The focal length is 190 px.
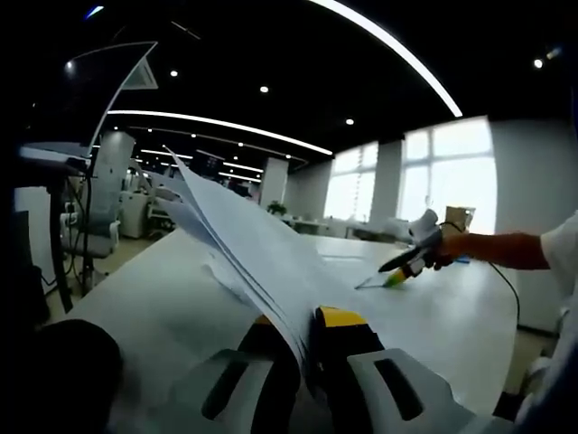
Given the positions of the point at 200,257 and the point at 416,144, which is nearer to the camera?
the point at 200,257

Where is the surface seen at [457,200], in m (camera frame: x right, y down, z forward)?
(2.093, -0.238, 2.018)

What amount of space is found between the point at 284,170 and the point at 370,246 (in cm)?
517.0

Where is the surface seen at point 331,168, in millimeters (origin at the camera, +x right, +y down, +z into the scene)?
(705, -1351, 5130)

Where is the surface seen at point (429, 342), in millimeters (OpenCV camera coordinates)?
(141, 143, 149)

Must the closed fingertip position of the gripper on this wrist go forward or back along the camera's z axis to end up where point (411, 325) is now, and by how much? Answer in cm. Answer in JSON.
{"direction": "forward", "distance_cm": 6.9}

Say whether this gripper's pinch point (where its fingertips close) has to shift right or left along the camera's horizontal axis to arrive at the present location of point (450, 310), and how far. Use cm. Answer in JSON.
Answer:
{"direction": "right", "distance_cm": 25.0}

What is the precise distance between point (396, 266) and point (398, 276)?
0.418 feet

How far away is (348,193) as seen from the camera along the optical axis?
4.34m

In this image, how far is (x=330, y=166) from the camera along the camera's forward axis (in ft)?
17.18

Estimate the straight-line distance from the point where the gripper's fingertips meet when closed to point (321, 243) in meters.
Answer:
0.80

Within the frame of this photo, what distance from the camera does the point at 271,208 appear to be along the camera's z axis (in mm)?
3894

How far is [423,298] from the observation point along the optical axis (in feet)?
0.95

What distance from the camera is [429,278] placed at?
0.45 metres

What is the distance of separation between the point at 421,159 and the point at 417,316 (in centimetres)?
319.1

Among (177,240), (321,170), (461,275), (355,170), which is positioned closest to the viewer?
(177,240)

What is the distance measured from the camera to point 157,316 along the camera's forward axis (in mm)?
121

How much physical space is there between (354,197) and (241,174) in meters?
3.70

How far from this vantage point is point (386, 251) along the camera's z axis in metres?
0.96

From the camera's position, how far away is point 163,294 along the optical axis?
16.3 centimetres

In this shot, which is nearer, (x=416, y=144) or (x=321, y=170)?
(x=416, y=144)

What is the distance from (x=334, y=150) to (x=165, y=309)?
5365 mm

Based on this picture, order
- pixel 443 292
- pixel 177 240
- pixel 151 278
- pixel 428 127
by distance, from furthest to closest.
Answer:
pixel 428 127
pixel 177 240
pixel 443 292
pixel 151 278

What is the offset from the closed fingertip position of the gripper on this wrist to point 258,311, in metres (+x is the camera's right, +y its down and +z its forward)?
(-0.053, 0.059, 0.073)

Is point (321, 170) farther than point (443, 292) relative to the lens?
Yes

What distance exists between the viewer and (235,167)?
572.5cm

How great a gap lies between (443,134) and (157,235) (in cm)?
527.8
